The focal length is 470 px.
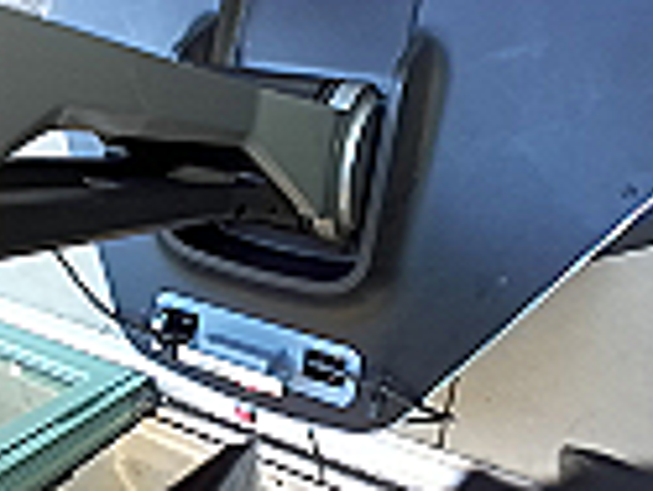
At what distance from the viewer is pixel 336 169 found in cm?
33.0

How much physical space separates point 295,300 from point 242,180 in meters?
0.18

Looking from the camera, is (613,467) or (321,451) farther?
(321,451)

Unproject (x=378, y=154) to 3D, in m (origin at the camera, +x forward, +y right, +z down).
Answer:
(0.369, 0.041, -0.072)

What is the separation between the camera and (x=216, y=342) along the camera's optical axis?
48.2cm

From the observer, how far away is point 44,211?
179 millimetres

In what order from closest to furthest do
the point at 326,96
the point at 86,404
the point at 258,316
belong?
the point at 326,96 < the point at 258,316 < the point at 86,404

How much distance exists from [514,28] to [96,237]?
1.061 feet

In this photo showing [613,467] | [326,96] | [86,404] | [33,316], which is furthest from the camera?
[33,316]

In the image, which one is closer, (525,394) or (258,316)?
(258,316)

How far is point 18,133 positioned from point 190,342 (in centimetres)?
37.9

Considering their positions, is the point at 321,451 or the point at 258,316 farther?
the point at 321,451

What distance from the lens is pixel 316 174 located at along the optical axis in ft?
1.03

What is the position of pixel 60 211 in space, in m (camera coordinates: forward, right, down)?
(0.186, -0.102, -0.013)

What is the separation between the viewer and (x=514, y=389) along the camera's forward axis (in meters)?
0.66

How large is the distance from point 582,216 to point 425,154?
0.422 feet

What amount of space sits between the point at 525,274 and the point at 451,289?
58 millimetres

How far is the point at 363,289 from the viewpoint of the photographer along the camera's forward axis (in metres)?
0.41

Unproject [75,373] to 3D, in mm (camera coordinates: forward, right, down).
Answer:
(1104, -573, 294)

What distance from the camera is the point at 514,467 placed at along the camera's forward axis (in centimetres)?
68.1

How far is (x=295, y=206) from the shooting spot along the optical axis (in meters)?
0.32

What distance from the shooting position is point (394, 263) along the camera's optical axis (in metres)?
0.40

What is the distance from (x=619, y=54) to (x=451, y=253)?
18.8cm
